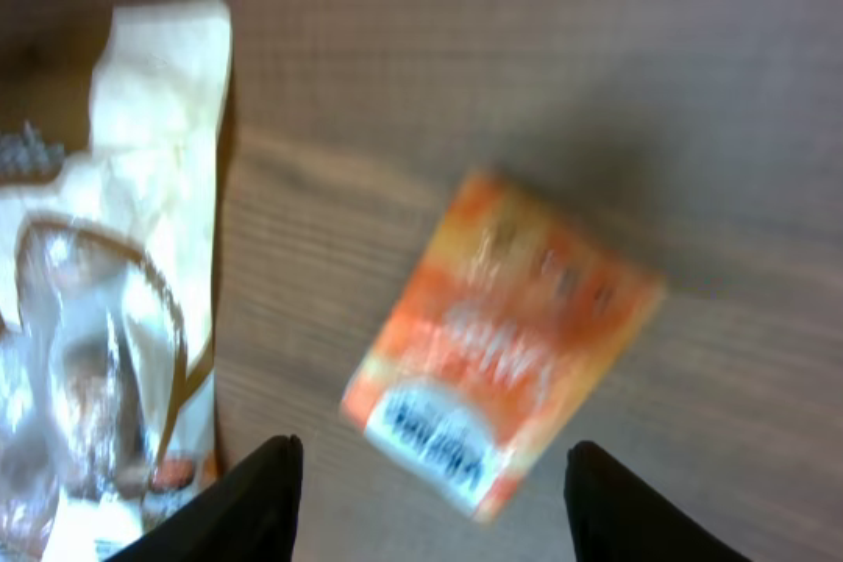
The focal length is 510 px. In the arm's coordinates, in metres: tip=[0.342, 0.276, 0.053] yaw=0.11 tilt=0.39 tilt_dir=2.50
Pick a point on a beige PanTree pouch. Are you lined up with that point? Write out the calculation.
Beige PanTree pouch: pixel (83, 106)
Spot straight below the gripper: (475, 397)
Offset right in the image ~ -0.128 m
Offset up in the image ~ 0.076 m
Image right, in the arm's axes = (cos(yaw), sin(yaw)) = (cos(0.11), sin(0.11)) = (0.994, 0.110)
Image up, in the arm's axes = (-sin(yaw), cos(yaw)) = (-0.110, 0.994)
Move = offset right * image right + offset up * image up = -0.128 * (0.994, 0.110) + 0.076 * (-0.110, 0.994) = (-0.136, 0.061) m
Goal = tip + move = (0.342, 0.276) + (-0.136, 0.061) = (0.206, 0.337) m
Length of the move = sqrt((-0.136)**2 + 0.061**2) = 0.149 m
Lined up (within 0.02 m)? 0.149 >= 0.02, so no
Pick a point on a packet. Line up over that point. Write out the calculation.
Packet: pixel (523, 309)
Spot straight below the gripper: (475, 397)
Offset right in the image ~ 0.010 m
Offset up in the image ~ 0.022 m
Image right, in the arm's axes = (cos(yaw), sin(yaw)) = (cos(0.11), sin(0.11)) = (0.994, 0.110)
Image up, in the arm's axes = (-sin(yaw), cos(yaw)) = (-0.110, 0.994)
Move = offset right * image right + offset up * image up = 0.010 * (0.994, 0.110) + 0.022 * (-0.110, 0.994) = (0.008, 0.023) m
Goal = tip + move = (0.342, 0.276) + (0.008, 0.023) = (0.350, 0.299) m
Length of the move = sqrt(0.008**2 + 0.023**2) = 0.024 m
Lined up already (within 0.02 m)? 0.024 >= 0.02, so no
